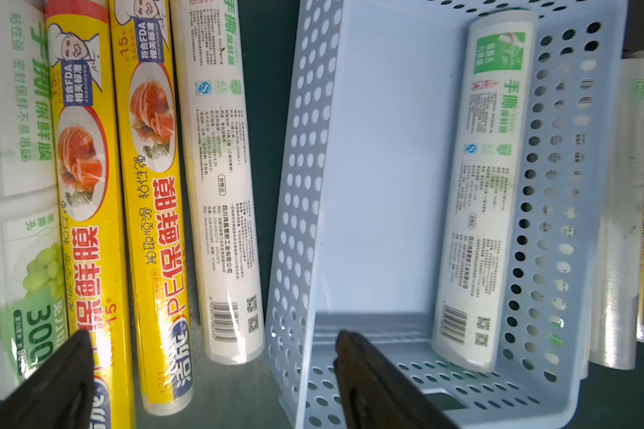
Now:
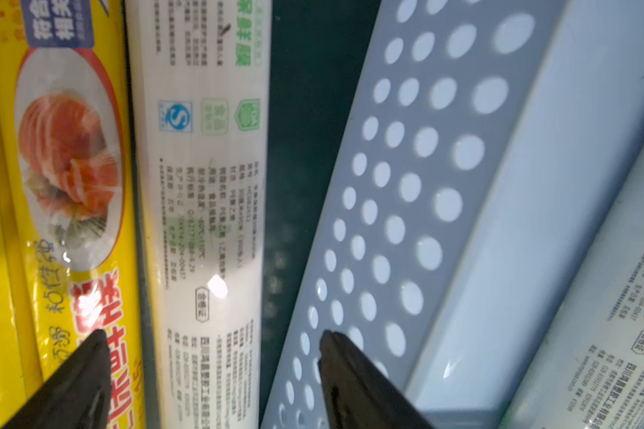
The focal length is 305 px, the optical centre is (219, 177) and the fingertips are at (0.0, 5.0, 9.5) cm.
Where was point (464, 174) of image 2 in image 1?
[331, 99]
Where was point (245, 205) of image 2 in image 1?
[238, 131]
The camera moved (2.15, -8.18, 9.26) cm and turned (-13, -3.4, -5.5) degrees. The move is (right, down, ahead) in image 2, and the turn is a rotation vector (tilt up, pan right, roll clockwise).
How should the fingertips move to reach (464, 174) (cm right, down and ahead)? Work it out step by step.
Match in image 1: (331, 99)
Lens distortion: small, but non-square pixels can throw off triangulation
Depth ≈ 8.6 cm
Right of the camera = (x − centre x) × depth / focal length = (464 − 219) × 8.6 / 305 = 6.9 cm
Down from the camera = (y − centre y) × depth / focal length = (174 − 177) × 8.6 / 305 = -0.1 cm
From the fingertips = (right, down, depth) − fingertips = (6.9, -0.1, 8.6) − (0.0, 5.0, 9.5) = (6.9, -5.1, -0.9) cm
Between the fingers? no
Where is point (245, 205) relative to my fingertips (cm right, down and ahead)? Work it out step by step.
Match in image 1: (238, 131)
Lens distortion: small
Corrected for the turn = (238, 131) rotated by (13, 3.4, 5.5) degrees = (266, 59)
Parallax in y = 59 − 205 = -146 px
Pixels from centre = 59 − 177 = -118 px
Depth = (focal length × move down − pixels from centre × move ahead) / parallax = (305 × (-8.18) − (-118) × 9.26) / (-146) = (-2494.9 − (-1092.68)) / (-146) = -1402.22 / (-146) = 9.6 cm
Right of the camera = (x − centre x) × depth / focal length = (245 − 219) × 9.6 / 305 = 0.8 cm
Down from the camera = (y − centre y) × depth / focal length = (205 − 177) × 9.6 / 305 = 0.9 cm
From the fingertips = (right, down, depth) − fingertips = (0.8, 0.9, 9.6) − (0.0, 5.0, 9.5) = (0.8, -4.1, 0.1) cm
Between the fingers? no
